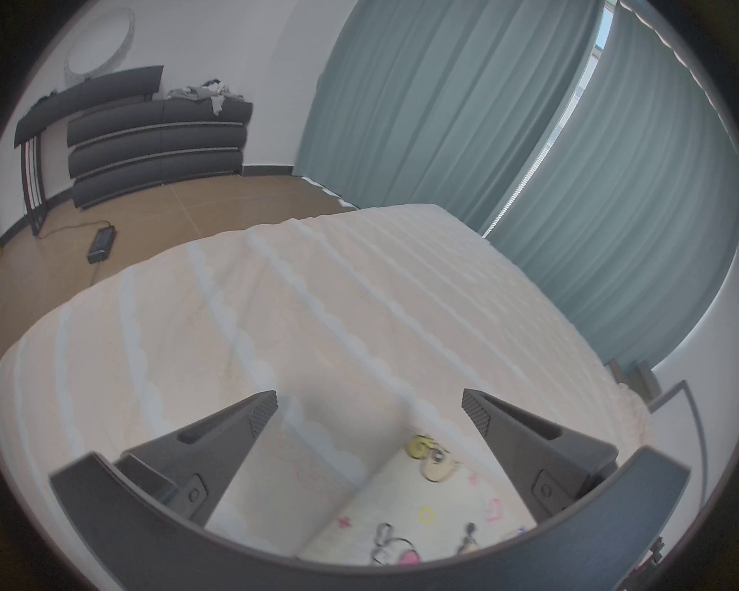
1. What distance separates the surface at [309, 419] from the camera? (Unit: millimeters) Digits only.
116
2. What distance separates the surface at [264, 321] from the camera? (Unit: millimeters) Digits only.
151
3. What distance separates the surface at [276, 311] from the camera? (Unit: millimeters) Digits only.
162
4. What distance separates the surface at [463, 316] from the camera? (Unit: millimeters) Digits only.
275
5. What distance separates the surface at [438, 434] from the camera? (Unit: millimeters) Digits only.
137
6. What distance separates the surface at [281, 403] from the camera? (Unit: millimeters) Digits only.
116
7. How far away from the viewer does the surface at [306, 324] sit? (Unit: millimeters) Digits only.
166
8. How far is the surface at [438, 434] from the surface at [276, 311]? (Unit: millimeters) Digits only.
171
